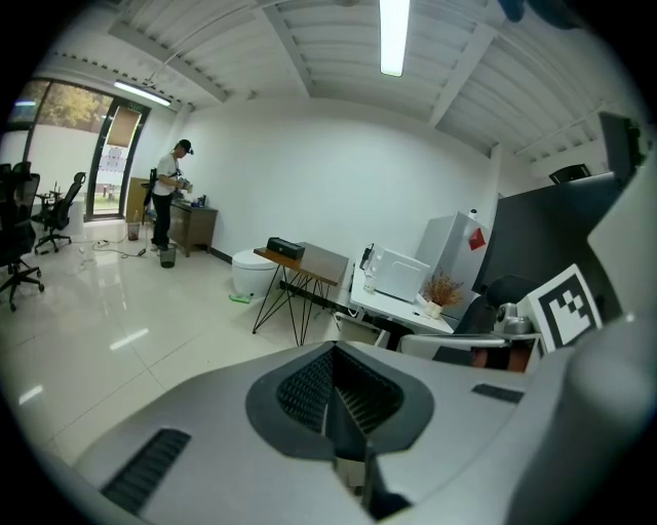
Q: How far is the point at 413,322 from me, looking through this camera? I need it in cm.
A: 66.4cm.
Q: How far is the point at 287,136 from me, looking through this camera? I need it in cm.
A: 166.6cm.
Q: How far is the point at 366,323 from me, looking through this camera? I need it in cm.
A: 179.3cm.
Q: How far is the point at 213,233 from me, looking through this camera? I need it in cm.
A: 212.2cm.
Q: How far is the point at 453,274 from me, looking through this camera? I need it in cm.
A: 106.3cm.
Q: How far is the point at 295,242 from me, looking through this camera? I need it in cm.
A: 189.6cm.
